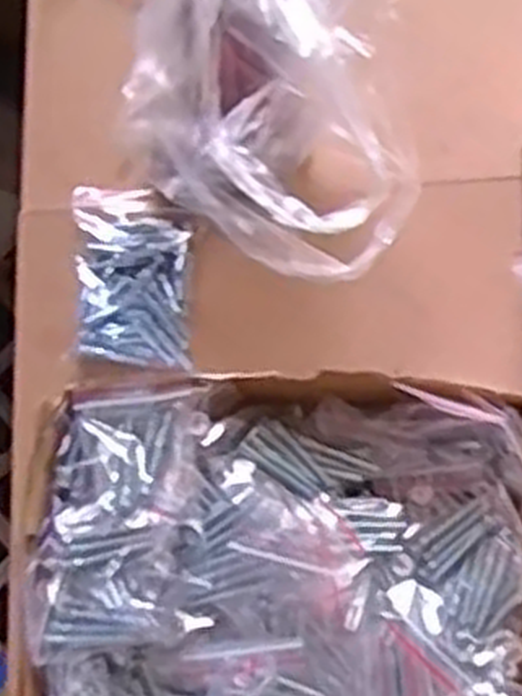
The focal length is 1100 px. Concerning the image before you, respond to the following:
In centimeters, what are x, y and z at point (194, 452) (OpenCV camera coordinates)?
(-2.9, 4.5, 49.5)

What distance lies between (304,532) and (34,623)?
4.72 inches

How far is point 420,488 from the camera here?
0.511m

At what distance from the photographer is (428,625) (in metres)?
0.491

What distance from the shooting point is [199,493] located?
494 millimetres

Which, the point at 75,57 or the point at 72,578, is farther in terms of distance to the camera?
the point at 75,57

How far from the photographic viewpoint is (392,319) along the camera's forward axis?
1.855ft

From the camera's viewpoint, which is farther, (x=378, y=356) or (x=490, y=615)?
(x=378, y=356)

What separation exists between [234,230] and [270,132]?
0.055 m

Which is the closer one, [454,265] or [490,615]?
[490,615]

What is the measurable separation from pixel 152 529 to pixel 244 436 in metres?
0.059

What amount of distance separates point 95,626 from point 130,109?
9.43 inches

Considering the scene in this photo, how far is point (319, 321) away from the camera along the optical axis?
558 mm

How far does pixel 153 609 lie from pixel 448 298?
0.213 m

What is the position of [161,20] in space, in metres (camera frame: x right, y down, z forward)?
(-0.048, -0.158, 0.520)

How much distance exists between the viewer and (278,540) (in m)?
0.489

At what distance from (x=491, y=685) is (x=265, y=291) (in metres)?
0.211

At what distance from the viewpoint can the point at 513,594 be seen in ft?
1.608

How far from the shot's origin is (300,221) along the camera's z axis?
0.464 m

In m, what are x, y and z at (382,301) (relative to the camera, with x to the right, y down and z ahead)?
(0.063, -0.024, 0.562)

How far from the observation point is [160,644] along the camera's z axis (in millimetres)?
484
